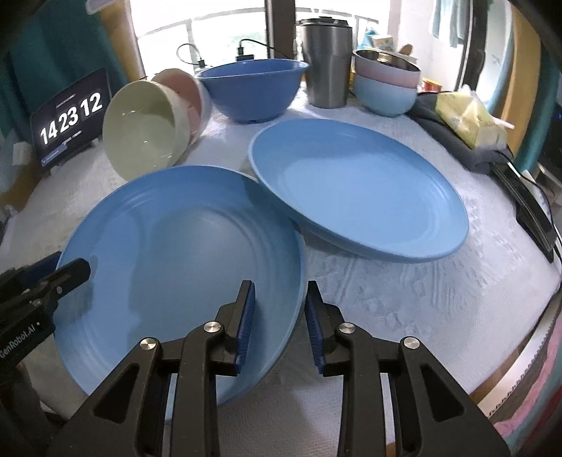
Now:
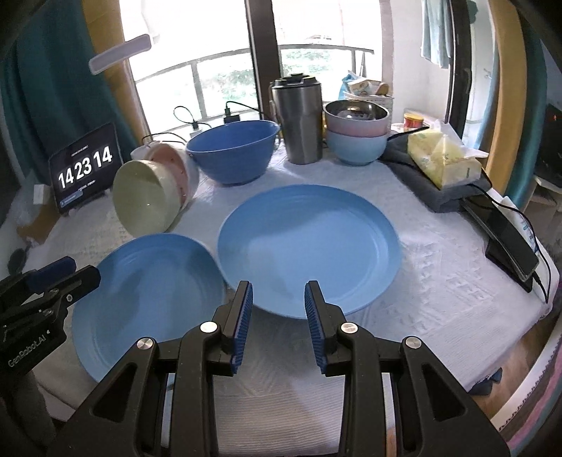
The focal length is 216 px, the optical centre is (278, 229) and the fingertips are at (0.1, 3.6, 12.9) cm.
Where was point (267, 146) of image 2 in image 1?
[294, 79]
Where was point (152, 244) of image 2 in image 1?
[154, 183]
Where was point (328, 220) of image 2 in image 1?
[366, 163]
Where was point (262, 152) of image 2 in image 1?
[287, 86]
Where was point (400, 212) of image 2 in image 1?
[439, 164]
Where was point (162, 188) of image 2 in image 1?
[172, 113]
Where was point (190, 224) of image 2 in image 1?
[201, 161]
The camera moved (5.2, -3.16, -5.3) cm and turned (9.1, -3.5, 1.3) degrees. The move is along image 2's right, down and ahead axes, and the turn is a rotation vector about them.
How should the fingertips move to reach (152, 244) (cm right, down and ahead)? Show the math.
Match in image 1: (154, 183)
Lens distortion: too large to triangulate
Estimated depth ≈ 24.6 cm
Right of the camera ≈ -16.2 cm
Down from the camera ≈ 1.9 cm
From the fingertips = (right, down, depth) - fingertips = (-16.2, 1.9, 24.6) - (0.1, 3.6, 12.9) = (-16.3, -1.7, 11.7) cm
Between the fingers? no
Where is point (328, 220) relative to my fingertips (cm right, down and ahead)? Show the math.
Match in image 1: (366, 163)
Lens distortion: too large to triangulate
Estimated depth ≈ 26.2 cm
Right of the camera = (x - centre x) × depth / focal length = (328 - 278) × 26.2 / 216 = 6.1 cm
Down from the camera = (y - centre y) × depth / focal length = (220 - 229) × 26.2 / 216 = -1.1 cm
From the fingertips = (right, down, depth) - fingertips = (6.1, -1.1, 26.2) - (0.1, 3.6, 12.9) = (6.0, -4.7, 13.3) cm
Between the fingers? no
